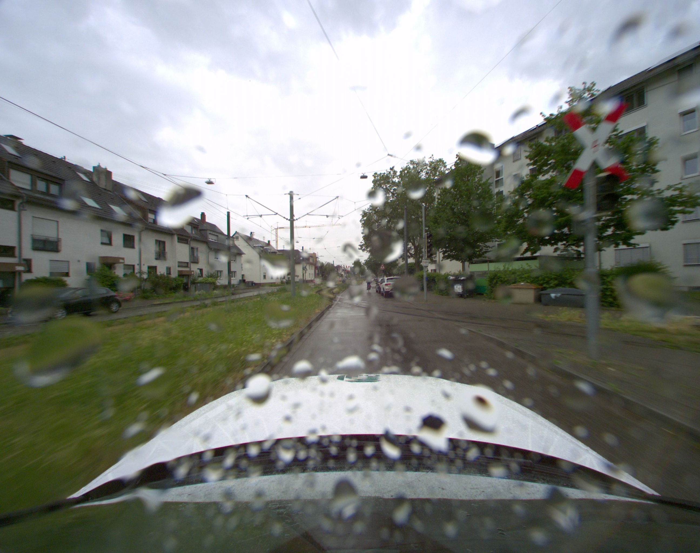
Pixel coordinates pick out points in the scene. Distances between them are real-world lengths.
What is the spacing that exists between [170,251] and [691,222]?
142 ft

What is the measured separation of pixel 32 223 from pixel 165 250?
11.7m

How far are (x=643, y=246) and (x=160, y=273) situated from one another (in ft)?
136

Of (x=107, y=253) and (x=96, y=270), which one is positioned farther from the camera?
(x=107, y=253)

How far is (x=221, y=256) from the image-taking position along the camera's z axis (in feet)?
133

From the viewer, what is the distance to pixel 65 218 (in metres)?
19.0

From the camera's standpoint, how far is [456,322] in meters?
8.26

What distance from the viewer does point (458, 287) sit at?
16.0m

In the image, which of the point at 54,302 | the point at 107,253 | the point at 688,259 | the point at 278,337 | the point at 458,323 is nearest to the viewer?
the point at 278,337

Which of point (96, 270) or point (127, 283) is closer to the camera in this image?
point (96, 270)

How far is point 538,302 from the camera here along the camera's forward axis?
11809 mm

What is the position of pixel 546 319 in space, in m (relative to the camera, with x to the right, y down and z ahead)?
(6.09, 1.40, 8.32)

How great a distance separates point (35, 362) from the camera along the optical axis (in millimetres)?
4429

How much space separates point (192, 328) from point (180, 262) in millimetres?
29183

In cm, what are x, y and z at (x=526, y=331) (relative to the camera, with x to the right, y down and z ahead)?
(434, 142, 662)

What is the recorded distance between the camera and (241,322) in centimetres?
723

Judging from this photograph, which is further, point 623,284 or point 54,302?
point 54,302

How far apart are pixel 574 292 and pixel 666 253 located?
13.0m

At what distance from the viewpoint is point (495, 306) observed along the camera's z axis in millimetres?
11403

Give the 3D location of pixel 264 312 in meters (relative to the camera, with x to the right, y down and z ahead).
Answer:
(-2.89, 1.17, 8.38)

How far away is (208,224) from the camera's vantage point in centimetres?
4420

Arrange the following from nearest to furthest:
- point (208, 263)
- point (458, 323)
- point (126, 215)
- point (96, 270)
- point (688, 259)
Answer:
point (458, 323) < point (688, 259) < point (96, 270) < point (126, 215) < point (208, 263)

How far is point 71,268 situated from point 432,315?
84.4ft
